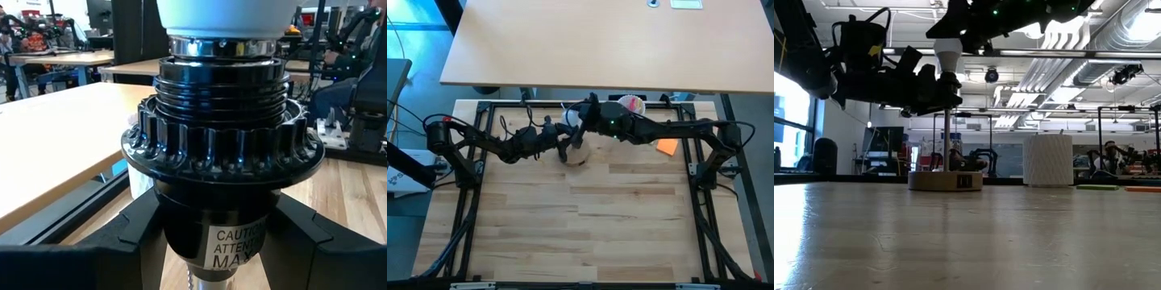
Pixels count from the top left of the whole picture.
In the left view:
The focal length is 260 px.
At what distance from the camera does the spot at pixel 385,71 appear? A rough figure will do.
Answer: 17 inches
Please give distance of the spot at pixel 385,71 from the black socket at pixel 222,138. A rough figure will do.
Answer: 20 inches
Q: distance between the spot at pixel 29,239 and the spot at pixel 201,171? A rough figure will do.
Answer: 13 inches
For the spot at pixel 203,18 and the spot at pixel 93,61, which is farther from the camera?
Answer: The spot at pixel 93,61
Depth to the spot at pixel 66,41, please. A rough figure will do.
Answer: 141 inches
